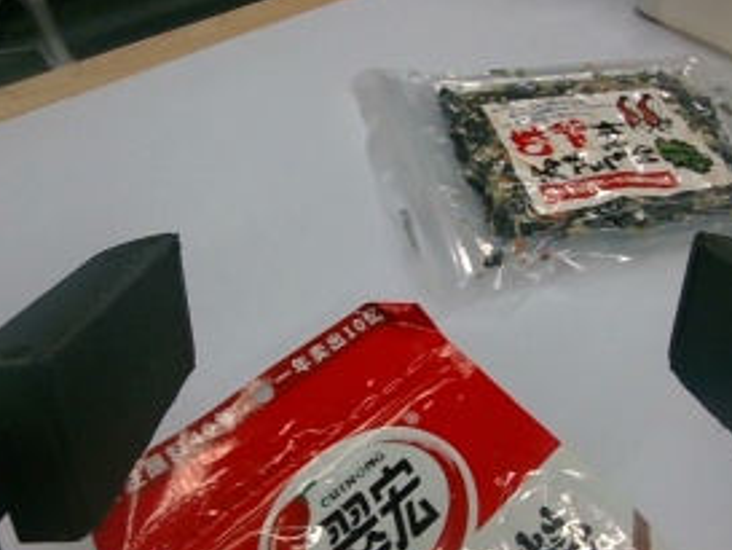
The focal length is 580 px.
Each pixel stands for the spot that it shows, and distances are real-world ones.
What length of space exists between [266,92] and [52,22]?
144.5 cm

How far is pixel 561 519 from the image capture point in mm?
211

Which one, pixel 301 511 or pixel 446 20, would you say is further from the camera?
pixel 446 20

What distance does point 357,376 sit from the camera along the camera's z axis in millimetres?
243

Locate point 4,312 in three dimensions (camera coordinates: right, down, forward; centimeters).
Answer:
(-16.8, 1.8, 27.9)

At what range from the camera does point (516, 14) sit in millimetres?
464

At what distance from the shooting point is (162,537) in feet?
0.660

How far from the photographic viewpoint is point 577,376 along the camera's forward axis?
9.90 inches

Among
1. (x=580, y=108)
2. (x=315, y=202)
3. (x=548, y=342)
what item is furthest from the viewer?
(x=580, y=108)

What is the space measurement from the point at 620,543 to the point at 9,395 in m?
0.211

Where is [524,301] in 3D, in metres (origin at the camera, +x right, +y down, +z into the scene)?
(0.077, 0.013, 0.279)

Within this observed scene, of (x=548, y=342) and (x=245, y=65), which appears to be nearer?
(x=548, y=342)

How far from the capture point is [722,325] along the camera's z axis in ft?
0.269

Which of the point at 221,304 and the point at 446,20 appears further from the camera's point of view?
the point at 446,20

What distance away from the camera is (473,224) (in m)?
0.297

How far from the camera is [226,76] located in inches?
16.10

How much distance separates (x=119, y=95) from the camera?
0.395m

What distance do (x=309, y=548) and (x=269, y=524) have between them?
0.017 meters

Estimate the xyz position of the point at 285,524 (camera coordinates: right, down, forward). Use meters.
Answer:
(-0.028, 0.089, 0.207)

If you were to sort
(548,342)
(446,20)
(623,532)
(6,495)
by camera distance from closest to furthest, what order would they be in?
1. (6,495)
2. (623,532)
3. (548,342)
4. (446,20)

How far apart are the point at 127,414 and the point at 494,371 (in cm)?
19.9

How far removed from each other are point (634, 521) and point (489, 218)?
15.4 cm

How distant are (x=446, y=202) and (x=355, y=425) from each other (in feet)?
0.437
